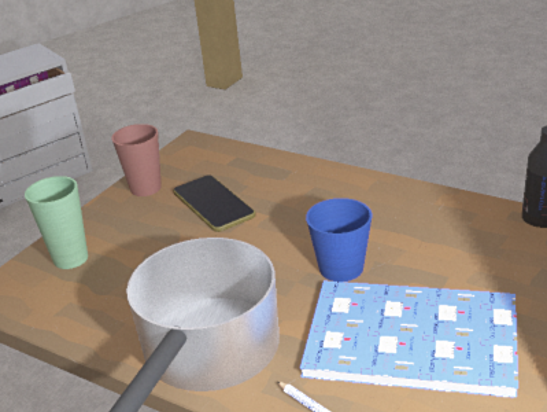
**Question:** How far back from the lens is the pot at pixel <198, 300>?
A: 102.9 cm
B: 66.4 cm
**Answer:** A

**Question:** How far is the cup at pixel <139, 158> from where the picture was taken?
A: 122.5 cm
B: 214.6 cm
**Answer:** A

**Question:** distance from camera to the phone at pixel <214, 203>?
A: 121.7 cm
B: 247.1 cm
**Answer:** A

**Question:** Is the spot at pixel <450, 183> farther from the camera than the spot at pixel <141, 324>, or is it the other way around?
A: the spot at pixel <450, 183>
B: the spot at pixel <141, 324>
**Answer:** A

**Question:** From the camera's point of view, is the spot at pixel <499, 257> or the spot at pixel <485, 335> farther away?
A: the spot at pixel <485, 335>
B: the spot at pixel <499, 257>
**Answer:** B

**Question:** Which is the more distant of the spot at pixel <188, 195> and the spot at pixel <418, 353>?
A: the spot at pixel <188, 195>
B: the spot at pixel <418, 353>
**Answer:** A

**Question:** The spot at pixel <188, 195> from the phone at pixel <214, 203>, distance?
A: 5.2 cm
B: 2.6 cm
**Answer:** A

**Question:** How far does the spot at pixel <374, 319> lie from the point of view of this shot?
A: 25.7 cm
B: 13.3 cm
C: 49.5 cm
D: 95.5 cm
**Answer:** D

